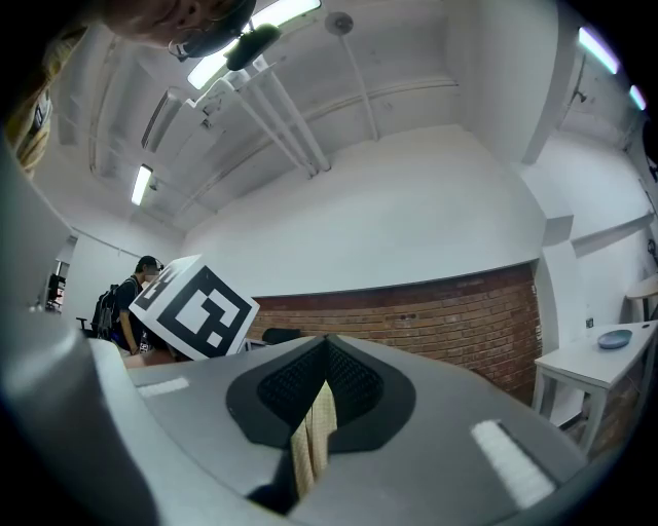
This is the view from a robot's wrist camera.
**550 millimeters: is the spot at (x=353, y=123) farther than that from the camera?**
yep

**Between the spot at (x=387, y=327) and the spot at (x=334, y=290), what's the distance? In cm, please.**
49.2 centimeters

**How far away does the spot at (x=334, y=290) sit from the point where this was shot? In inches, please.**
47.2 inches

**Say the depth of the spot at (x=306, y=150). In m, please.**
1.601 meters

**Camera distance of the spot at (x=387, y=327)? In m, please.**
1.084 meters

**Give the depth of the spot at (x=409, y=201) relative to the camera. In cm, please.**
115.5 centimeters

